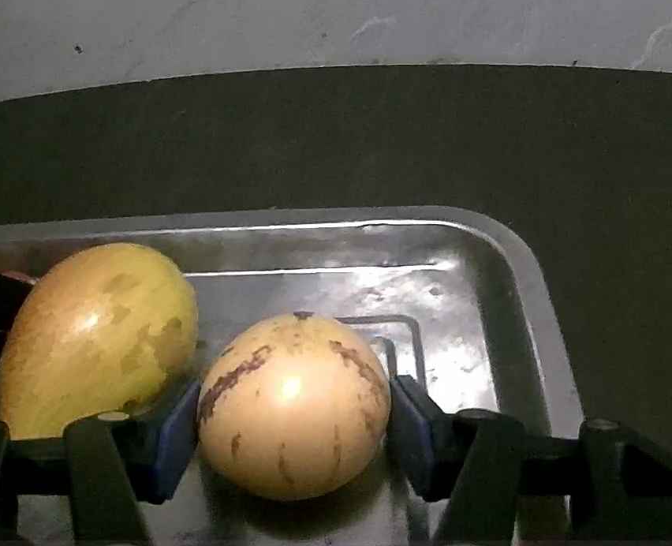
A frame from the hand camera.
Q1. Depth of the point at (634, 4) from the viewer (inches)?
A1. Maybe 11.7 inches.

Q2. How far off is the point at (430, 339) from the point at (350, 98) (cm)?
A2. The distance is about 16.3 centimeters.

